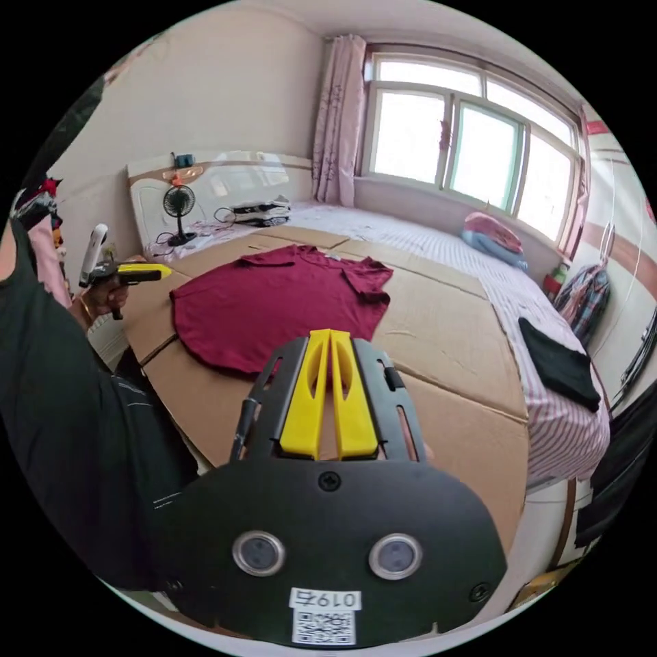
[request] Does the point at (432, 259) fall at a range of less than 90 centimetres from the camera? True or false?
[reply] false
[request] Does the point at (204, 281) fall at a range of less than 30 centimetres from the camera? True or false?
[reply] false
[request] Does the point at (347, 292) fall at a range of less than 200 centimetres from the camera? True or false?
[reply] true
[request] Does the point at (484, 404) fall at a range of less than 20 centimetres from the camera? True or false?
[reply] false
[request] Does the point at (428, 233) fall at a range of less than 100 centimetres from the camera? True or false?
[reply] false
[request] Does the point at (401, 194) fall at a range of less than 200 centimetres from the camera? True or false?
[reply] false
